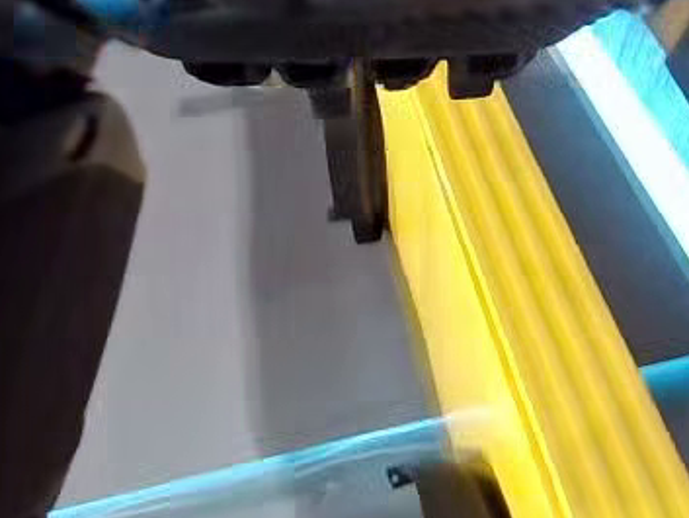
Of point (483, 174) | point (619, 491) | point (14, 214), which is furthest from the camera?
point (483, 174)

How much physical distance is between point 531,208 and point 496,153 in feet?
0.096

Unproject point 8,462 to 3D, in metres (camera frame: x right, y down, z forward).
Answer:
(-0.039, 0.024, 0.069)

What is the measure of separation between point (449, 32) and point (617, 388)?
0.608ft

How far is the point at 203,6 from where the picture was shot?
57mm

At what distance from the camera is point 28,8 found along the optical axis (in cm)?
5.7

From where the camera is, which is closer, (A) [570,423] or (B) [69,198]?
(B) [69,198]

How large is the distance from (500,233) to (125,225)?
0.191 m

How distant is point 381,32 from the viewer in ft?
0.207

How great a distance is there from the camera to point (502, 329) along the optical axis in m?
0.228

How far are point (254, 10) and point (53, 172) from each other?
0.089 ft

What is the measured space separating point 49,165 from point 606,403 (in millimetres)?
205

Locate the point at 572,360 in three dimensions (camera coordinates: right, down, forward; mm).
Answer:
(81, 36, 220)

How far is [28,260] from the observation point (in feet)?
0.199

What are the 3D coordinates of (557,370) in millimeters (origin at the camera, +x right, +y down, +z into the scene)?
(75, 40, 220)

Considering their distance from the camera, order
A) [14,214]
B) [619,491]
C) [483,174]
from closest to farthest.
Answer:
[14,214] → [619,491] → [483,174]

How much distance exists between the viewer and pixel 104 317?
7.6 cm

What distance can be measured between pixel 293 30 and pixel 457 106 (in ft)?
0.714

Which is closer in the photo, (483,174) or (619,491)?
(619,491)

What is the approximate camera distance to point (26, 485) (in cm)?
7.3

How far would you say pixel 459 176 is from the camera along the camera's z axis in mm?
257

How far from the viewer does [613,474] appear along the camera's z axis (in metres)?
0.205
